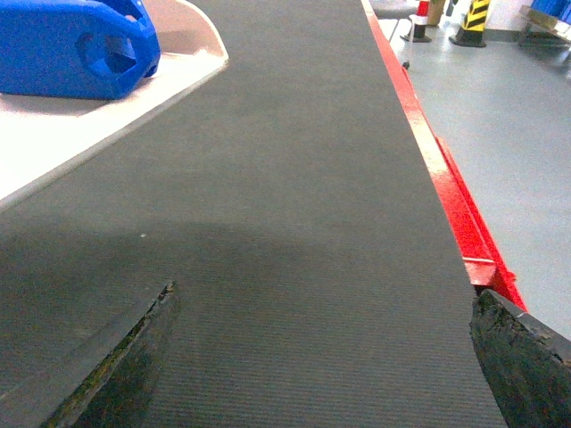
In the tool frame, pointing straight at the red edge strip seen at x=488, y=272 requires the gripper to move down.
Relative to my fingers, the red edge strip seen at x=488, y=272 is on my right.
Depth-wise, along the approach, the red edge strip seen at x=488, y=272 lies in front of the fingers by 17 cm.
